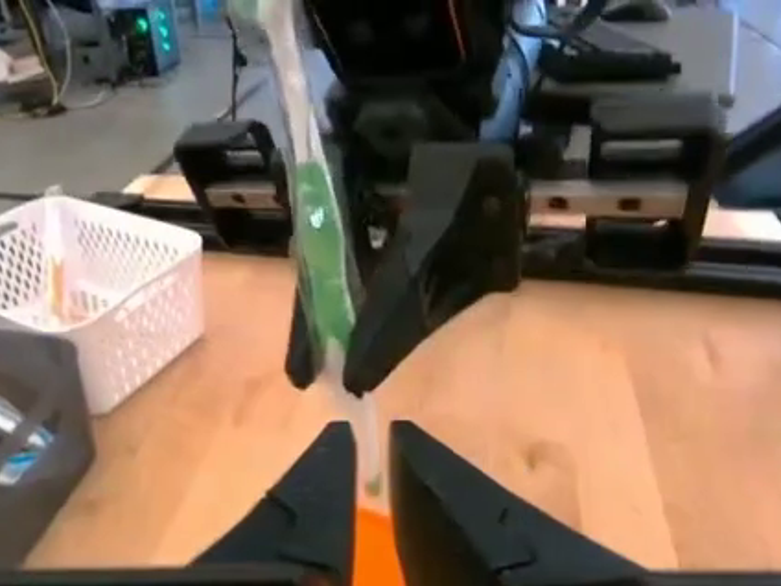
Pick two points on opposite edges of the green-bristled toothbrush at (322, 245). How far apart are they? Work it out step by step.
Actual size ≈ 1.3 cm
Edges: (297, 252), (347, 240)
Apparent size = √((347 − 297)² + (252 − 240)²) = 51 px
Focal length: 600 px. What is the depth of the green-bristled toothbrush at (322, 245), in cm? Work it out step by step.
Distance from the camera = focal length × actual size / apparent size = 600 × 1.3 / 51 = 15.3 cm
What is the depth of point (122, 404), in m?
0.436
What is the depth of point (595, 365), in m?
0.445
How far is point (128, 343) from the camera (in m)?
0.412
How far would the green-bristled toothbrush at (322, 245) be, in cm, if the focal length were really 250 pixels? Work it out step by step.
Distance from the camera = focal length × actual size / apparent size = 250 × 1.3 / 51 = 6.4 cm
